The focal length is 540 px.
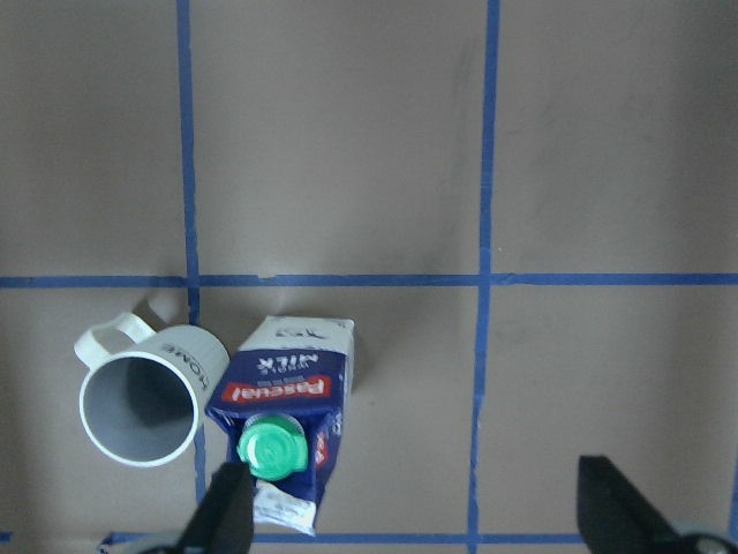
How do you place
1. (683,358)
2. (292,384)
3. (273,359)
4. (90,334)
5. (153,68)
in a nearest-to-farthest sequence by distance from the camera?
1. (292,384)
2. (273,359)
3. (90,334)
4. (153,68)
5. (683,358)

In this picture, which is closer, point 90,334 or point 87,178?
point 90,334

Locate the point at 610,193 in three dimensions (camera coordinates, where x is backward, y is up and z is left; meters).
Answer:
(-0.436, 0.070, -0.196)

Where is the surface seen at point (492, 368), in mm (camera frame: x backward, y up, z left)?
(-460, -77, -105)

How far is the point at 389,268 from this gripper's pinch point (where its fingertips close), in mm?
294

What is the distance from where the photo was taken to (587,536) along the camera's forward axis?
139 millimetres

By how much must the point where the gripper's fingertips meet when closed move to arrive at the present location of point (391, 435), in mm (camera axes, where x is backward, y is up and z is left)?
(-310, -80, -6)

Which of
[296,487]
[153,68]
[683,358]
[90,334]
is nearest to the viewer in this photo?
[296,487]

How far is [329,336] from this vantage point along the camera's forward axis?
1.274 feet

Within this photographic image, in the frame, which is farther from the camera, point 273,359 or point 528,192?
point 528,192

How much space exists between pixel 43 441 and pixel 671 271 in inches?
22.12

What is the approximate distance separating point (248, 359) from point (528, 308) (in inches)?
9.49

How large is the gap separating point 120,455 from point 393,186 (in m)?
0.286

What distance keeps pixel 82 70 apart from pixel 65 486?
1.176 ft

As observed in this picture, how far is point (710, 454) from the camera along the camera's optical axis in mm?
470

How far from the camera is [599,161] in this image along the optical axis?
0.432m

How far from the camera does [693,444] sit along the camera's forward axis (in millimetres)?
469

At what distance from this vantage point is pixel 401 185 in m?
0.436

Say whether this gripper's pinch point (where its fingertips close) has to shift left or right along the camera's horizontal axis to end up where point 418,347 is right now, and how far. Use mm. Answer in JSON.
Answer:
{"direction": "right", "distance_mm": 28}

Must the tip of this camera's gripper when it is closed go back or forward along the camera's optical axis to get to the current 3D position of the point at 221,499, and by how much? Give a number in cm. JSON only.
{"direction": "back", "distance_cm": 3.7}

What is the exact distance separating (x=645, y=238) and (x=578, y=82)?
0.138 m

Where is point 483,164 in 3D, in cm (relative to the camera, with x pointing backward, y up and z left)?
(-43.3, 9.2, -9.2)

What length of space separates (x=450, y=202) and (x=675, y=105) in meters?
0.193

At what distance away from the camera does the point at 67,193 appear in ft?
1.436

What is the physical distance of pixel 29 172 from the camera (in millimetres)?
435

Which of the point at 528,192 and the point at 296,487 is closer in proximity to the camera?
the point at 296,487

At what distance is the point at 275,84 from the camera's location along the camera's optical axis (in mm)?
423
